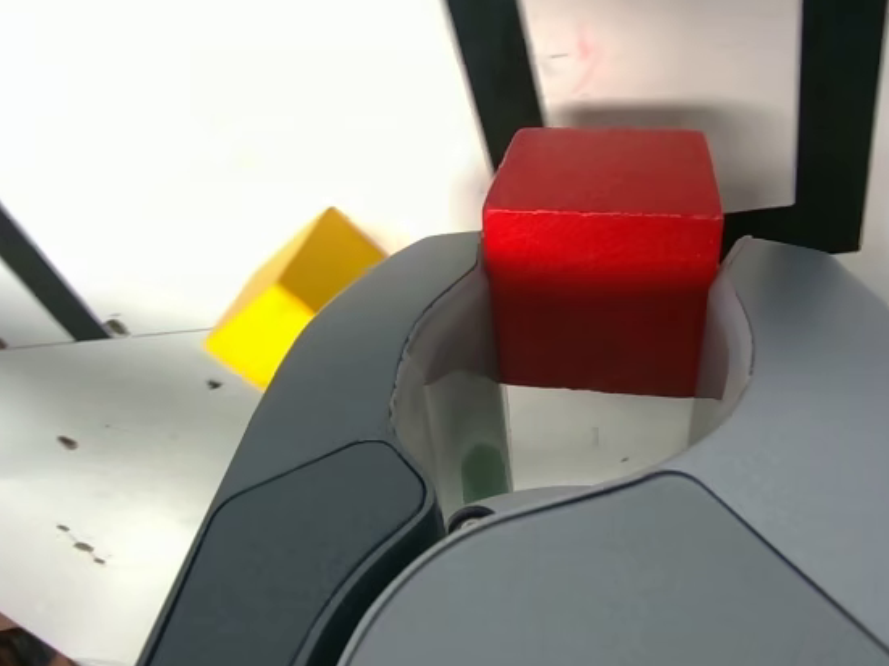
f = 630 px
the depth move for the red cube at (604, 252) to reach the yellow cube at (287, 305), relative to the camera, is farther
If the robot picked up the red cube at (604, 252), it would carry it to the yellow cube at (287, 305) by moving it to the left in the frame.
